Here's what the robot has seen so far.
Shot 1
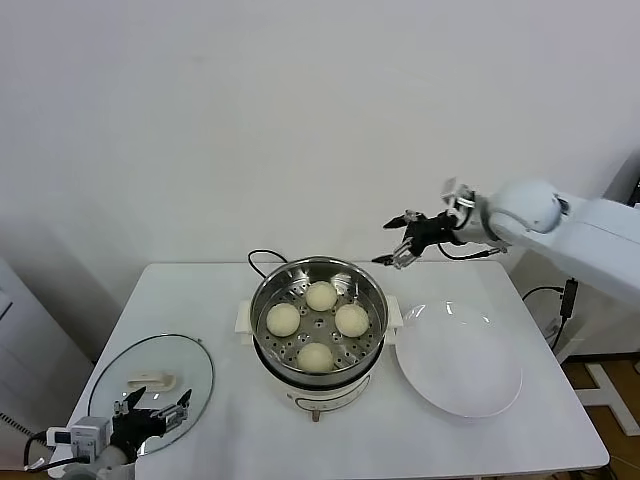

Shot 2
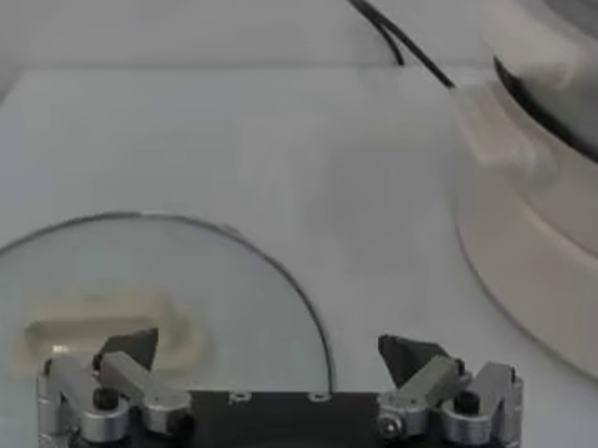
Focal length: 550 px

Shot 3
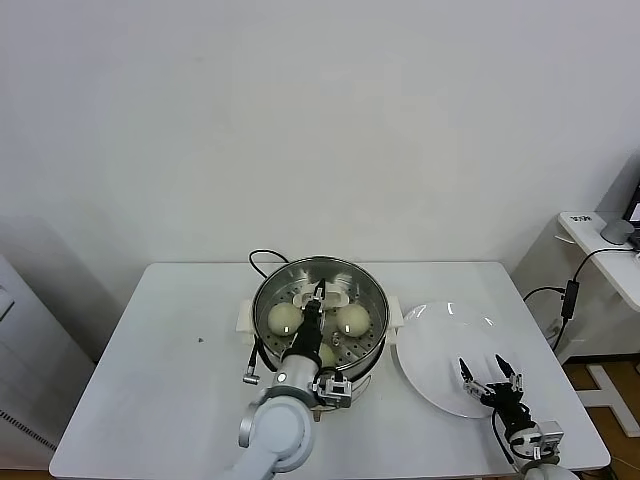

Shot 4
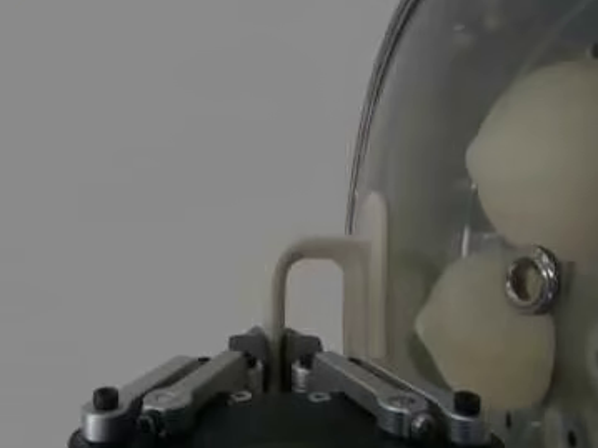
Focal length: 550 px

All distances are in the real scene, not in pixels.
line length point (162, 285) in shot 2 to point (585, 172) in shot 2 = 10.9 in
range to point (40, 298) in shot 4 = 18.2 in
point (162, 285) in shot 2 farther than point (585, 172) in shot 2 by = 3.0 in
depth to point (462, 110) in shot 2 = 14.6 in
